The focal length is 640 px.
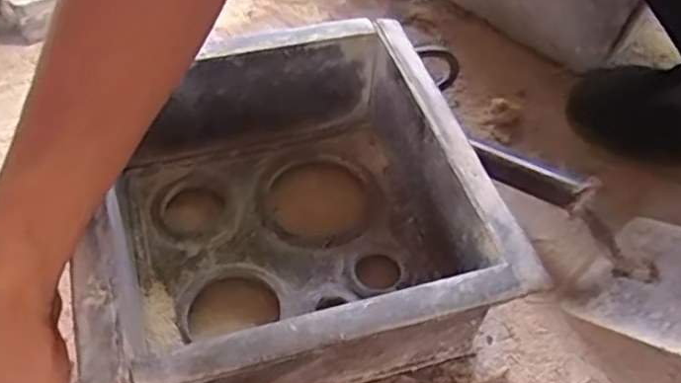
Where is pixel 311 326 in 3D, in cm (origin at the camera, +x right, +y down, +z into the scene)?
(-1.4, 6.7, 31.4)

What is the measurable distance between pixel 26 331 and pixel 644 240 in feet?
1.367

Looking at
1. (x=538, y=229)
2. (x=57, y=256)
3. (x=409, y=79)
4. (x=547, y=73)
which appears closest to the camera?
(x=57, y=256)

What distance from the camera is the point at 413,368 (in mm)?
411

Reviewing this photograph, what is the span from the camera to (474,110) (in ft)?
1.882

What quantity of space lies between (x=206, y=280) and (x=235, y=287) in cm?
2.2

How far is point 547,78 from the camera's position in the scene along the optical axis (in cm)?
59.8

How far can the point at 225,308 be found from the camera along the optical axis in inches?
17.11

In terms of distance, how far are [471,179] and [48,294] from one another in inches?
9.47

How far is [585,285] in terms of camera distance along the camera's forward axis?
18.17 inches

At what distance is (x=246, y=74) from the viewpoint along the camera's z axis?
1.496 ft

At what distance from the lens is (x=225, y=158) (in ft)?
1.642

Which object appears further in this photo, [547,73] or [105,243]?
[547,73]

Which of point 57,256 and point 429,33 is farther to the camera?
point 429,33

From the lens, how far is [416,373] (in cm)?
41.0

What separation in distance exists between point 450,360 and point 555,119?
0.826ft

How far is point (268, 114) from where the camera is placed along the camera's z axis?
1.623 ft

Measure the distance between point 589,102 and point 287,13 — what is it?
11.74 inches

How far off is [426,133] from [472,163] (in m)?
0.040

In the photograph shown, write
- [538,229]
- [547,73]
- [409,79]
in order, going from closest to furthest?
[409,79]
[538,229]
[547,73]

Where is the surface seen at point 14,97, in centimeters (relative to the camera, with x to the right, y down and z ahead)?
(-28.7, -8.3, 56.0)

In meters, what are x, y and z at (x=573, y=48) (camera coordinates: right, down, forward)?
(0.208, -0.127, 0.586)

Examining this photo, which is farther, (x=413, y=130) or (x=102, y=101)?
(x=413, y=130)
